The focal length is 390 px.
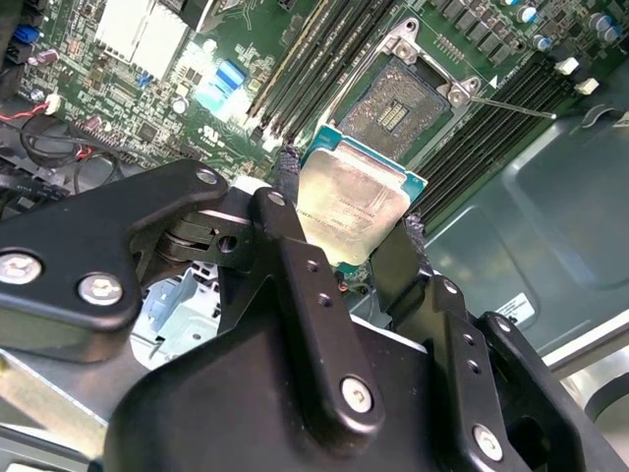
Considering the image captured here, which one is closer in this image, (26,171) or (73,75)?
(73,75)

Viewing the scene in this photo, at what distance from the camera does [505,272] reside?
23.4 cm

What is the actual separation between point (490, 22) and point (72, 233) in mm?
251

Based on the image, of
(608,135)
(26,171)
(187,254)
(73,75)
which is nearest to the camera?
(187,254)

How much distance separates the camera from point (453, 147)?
272 mm

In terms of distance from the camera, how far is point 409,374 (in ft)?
0.273

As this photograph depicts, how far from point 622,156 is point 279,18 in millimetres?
210

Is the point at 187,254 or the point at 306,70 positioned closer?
the point at 187,254

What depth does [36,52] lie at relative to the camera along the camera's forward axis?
9.78 inches

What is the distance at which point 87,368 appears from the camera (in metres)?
0.061

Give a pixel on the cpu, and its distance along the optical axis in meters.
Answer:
[346,211], 0.146 meters

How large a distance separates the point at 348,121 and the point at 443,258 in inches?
4.80

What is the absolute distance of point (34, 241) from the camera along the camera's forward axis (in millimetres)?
63

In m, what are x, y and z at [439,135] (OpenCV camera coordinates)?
(0.088, -0.068, 0.268)

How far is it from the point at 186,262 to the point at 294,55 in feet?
0.610

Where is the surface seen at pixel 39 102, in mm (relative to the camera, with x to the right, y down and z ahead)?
(-189, -91, 267)

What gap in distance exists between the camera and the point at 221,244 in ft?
0.347

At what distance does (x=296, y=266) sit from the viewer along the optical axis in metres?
0.083
